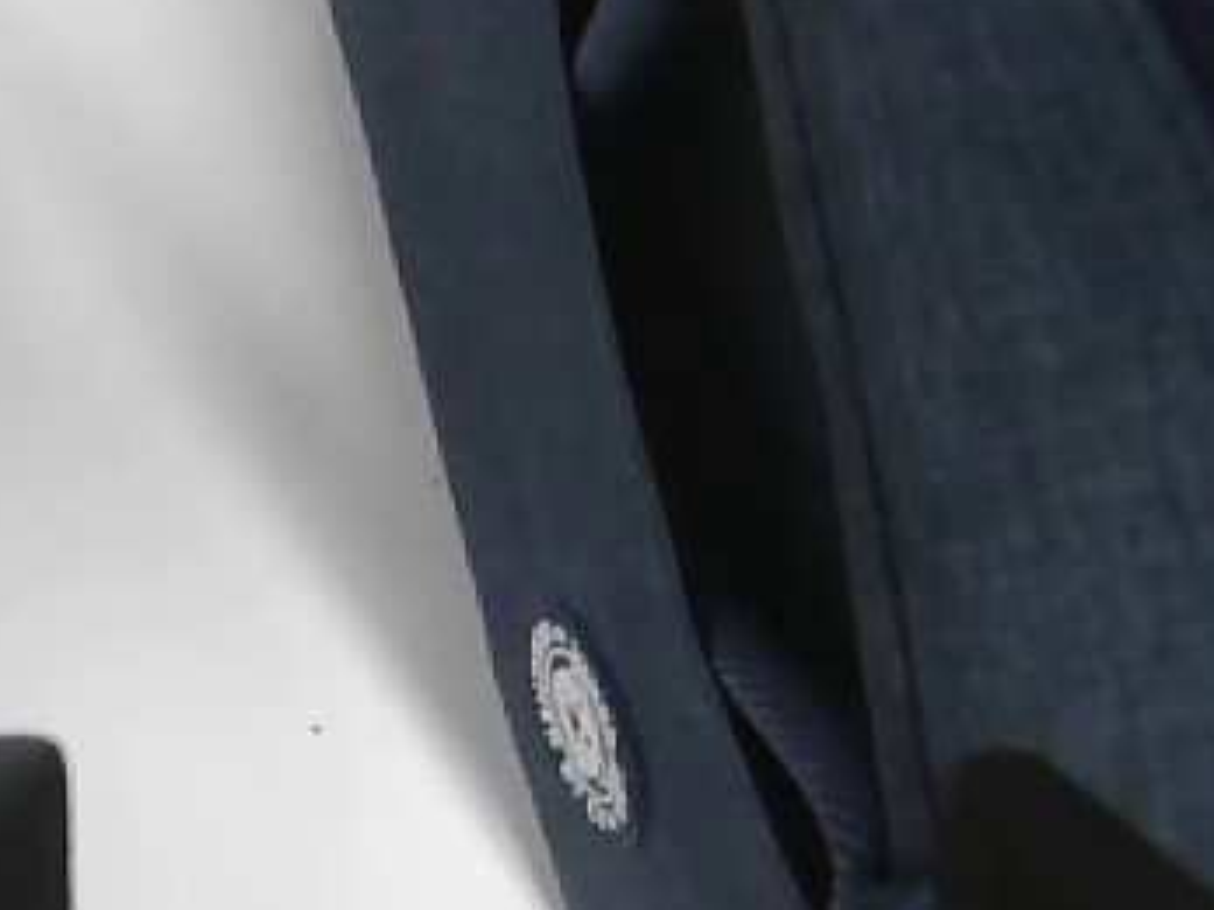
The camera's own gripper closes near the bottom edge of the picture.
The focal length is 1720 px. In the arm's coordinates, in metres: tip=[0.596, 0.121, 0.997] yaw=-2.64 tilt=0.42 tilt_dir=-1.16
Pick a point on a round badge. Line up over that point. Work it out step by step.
Round badge: at (586, 726)
Where the gripper would land: (449, 612)
Gap right in the picture: about 0.015 m
Gap up in the picture: about -0.005 m
Picture right, in the arm's axes = (cos(yaw), sin(yaw)) = (cos(-2.64), sin(-2.64)) = (-0.877, -0.481)
Picture up, in the arm's axes = (-sin(yaw), cos(yaw)) = (0.481, -0.877)
Move = gap right * picture right + gap up * picture up = 0.015 * (-0.877, -0.481) + (-0.005) * (0.481, -0.877) = (-0.016, -0.003) m
Goal = tip + move = (0.596, 0.121) + (-0.016, -0.003) = (0.580, 0.118) m
Distance to move = sqrt((-0.016)^2 + (-0.003)^2) = 0.016 m
Lined up before the move (within 0.02 m)? 0.016 < 0.02, so yes
